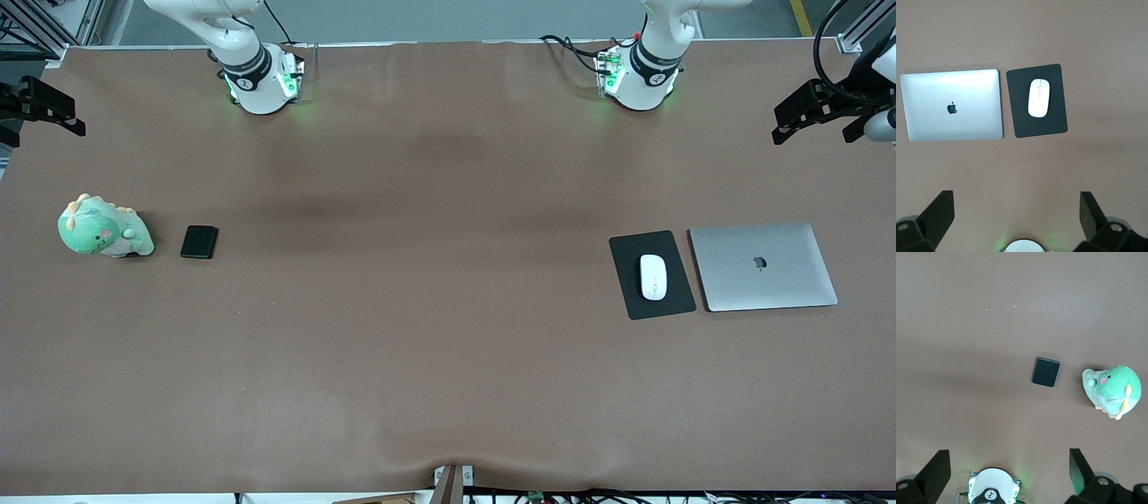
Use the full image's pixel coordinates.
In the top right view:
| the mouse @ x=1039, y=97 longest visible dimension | 11.2 cm |
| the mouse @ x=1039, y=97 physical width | 5.8 cm |
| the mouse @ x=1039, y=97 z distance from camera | 62.7 cm |
